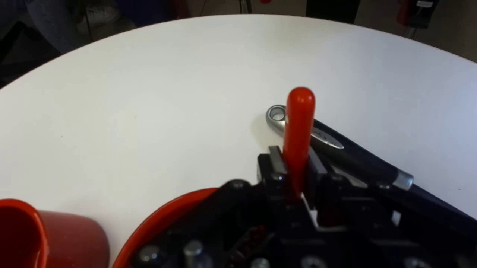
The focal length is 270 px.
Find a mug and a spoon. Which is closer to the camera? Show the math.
Mug: pixel (76, 235), depth ≈ 22.2 cm
Spoon: pixel (299, 118), depth ≈ 13.8 cm
Compare the depths: 13.8 < 22.2
Closer to the camera: spoon
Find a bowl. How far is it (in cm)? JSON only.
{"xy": [175, 210], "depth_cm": 18.2}
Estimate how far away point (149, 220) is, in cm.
17.7
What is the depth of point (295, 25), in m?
0.310
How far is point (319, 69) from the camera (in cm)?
28.5
